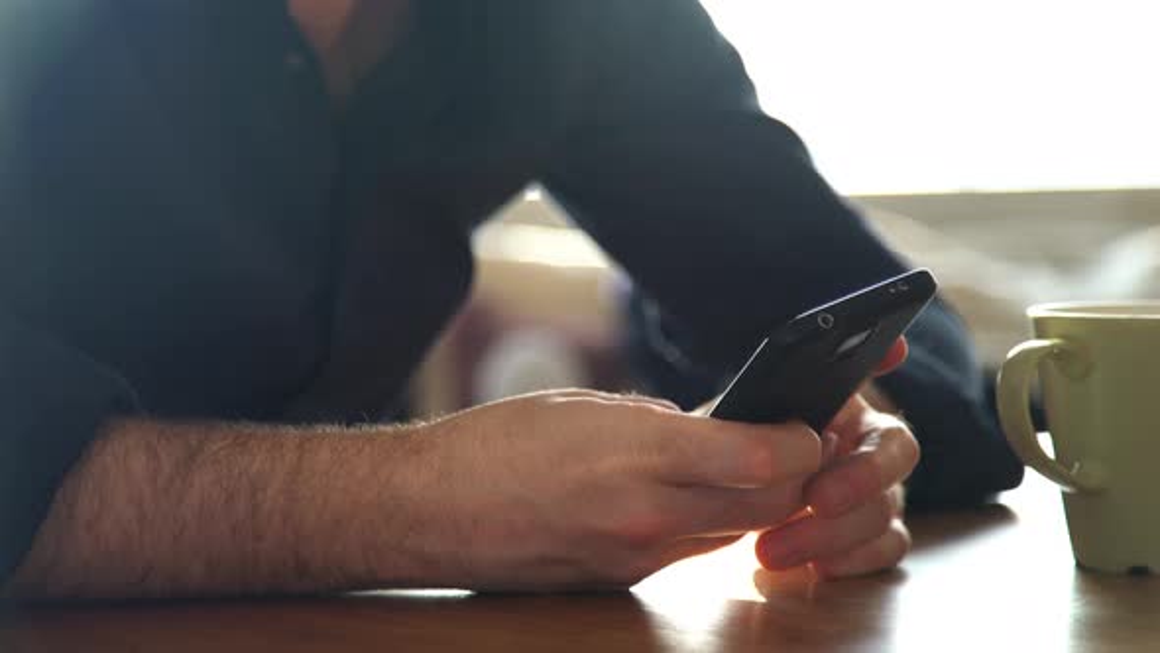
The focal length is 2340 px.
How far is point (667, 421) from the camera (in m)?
0.964
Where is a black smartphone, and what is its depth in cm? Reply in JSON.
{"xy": [824, 355], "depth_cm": 93.4}
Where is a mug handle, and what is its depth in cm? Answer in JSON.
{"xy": [1021, 412], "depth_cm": 101.6}
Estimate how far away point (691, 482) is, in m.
0.971
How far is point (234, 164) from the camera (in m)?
1.328
